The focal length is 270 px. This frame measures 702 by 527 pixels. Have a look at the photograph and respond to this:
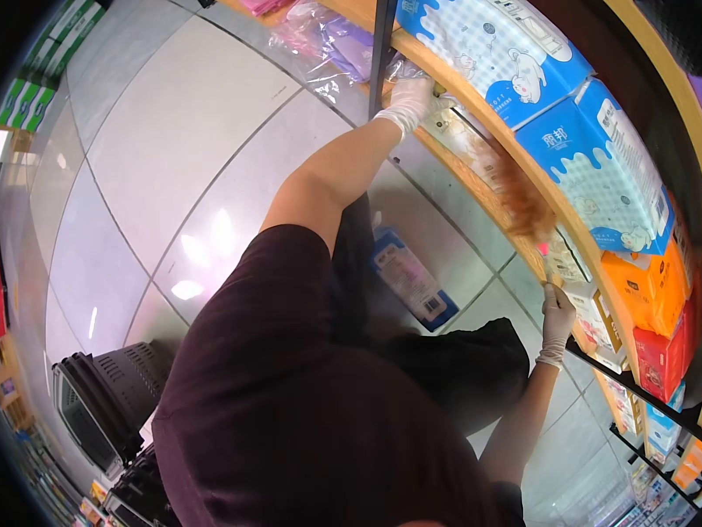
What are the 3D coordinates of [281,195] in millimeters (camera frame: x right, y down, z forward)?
(-70, -67, 258)

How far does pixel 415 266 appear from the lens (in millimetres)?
580

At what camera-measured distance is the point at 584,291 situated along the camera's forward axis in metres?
0.488

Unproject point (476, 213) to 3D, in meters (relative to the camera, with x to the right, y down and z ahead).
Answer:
(0.353, -0.144, 0.700)

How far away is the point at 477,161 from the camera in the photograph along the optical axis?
510mm

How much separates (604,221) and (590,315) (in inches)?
16.49

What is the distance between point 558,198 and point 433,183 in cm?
40.1

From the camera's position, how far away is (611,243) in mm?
283

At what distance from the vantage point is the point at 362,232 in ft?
1.352

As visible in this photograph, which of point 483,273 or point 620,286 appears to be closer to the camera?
point 620,286

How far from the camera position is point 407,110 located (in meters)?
0.370

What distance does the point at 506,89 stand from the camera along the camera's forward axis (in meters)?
0.255

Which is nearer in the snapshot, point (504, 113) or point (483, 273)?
point (504, 113)

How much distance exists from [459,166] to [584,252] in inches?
13.55

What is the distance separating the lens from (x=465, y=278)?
720 millimetres

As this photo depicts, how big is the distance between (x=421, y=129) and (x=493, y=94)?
27.8cm

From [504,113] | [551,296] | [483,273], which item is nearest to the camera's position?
[504,113]

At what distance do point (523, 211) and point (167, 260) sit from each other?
972mm

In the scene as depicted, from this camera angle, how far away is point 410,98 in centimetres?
37.2

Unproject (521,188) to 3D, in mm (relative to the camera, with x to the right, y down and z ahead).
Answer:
(283, -130, 375)

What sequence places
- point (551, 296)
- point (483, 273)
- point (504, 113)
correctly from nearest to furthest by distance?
point (504, 113)
point (551, 296)
point (483, 273)

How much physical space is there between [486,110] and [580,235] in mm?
259
